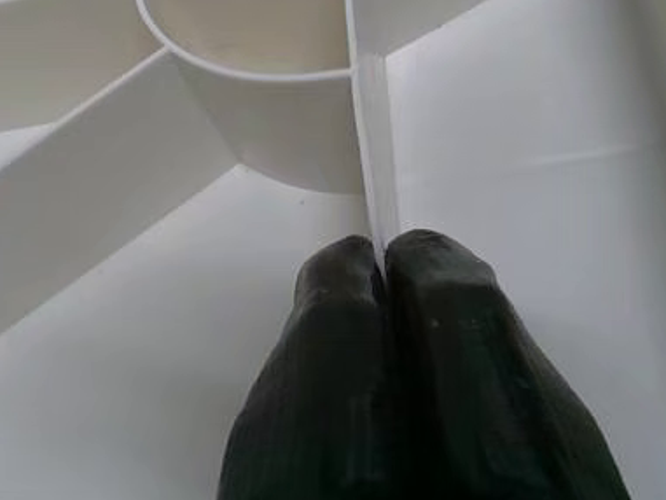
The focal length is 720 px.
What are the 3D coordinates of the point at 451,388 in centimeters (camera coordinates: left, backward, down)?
(-1.0, -6.3, 1.2)

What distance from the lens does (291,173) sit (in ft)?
0.452

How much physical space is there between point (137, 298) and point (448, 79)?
0.254ft

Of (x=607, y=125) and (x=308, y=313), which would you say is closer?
(x=308, y=313)

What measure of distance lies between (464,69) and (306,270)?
2.72 inches

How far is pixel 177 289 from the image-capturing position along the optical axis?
14.2cm

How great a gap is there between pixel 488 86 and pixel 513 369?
0.293 ft

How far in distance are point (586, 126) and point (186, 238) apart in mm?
81

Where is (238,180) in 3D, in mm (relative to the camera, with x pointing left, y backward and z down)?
(19, -143, -14)

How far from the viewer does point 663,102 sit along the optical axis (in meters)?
0.124

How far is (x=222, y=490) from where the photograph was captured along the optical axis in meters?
0.064

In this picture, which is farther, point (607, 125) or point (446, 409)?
point (607, 125)

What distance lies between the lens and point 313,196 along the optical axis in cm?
13.6

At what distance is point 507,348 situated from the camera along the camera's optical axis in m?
0.065

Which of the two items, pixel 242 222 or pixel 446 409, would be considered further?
pixel 242 222

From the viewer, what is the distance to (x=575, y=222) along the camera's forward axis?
0.396ft

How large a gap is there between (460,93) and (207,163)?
0.052m

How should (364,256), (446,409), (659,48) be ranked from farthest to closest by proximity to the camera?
1. (659,48)
2. (364,256)
3. (446,409)

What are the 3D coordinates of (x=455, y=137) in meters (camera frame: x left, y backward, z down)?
(-0.023, -0.135, -0.022)

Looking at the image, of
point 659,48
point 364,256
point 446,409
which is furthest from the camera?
point 659,48

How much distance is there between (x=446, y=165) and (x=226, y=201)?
0.045 meters

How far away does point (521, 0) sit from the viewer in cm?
14.4

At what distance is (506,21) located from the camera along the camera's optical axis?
144 millimetres
